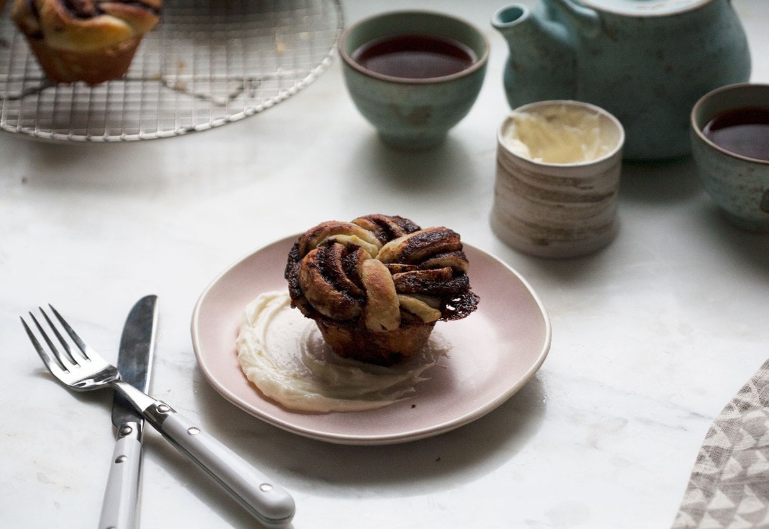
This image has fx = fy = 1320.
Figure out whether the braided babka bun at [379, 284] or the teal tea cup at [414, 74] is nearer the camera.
the braided babka bun
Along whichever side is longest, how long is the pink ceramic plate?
17.7 cm
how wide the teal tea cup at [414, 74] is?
8.8 cm
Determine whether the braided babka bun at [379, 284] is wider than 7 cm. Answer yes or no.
yes
